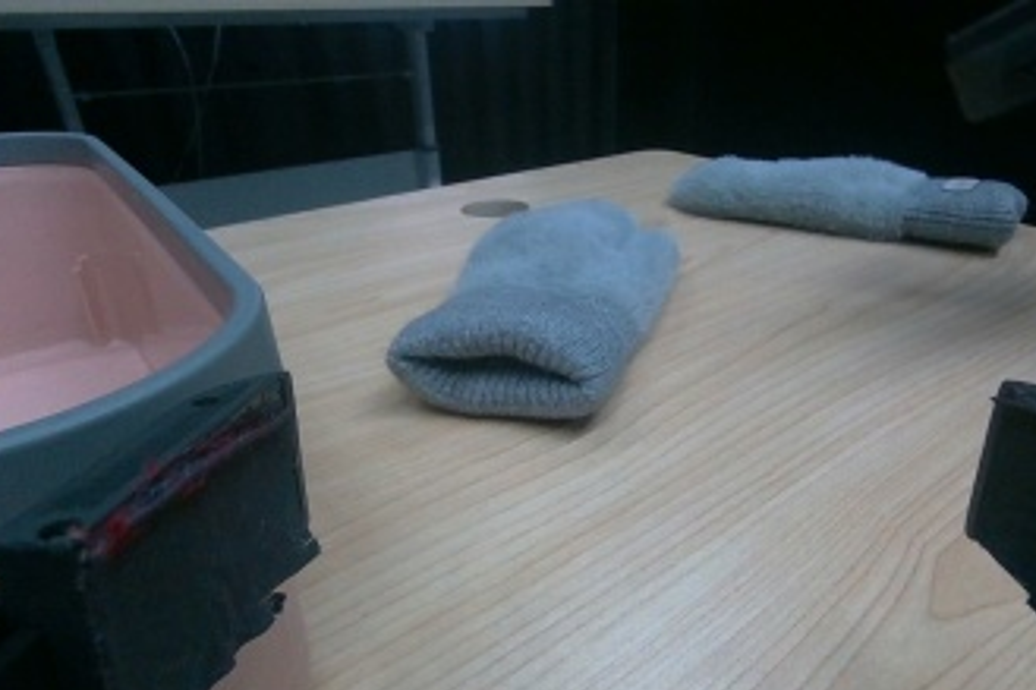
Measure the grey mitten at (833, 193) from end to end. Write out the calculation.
Physical size ~ 20.8 cm
Edge pixels: (684, 175), (1021, 217)
Size in the image = sqrt((1021 - 684)**2 + (217 - 175)**2) = 340 px
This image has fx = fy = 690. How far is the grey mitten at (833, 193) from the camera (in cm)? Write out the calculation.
Depth = focal length * physical size / size in the image = 690 * 20.8 / 340 = 42.2 cm
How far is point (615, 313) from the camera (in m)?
0.261
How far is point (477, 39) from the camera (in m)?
1.902
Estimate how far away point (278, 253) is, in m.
0.422
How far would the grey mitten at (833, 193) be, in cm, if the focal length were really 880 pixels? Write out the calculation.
Depth = focal length * physical size / size in the image = 880 * 20.8 / 340 = 53.8 cm
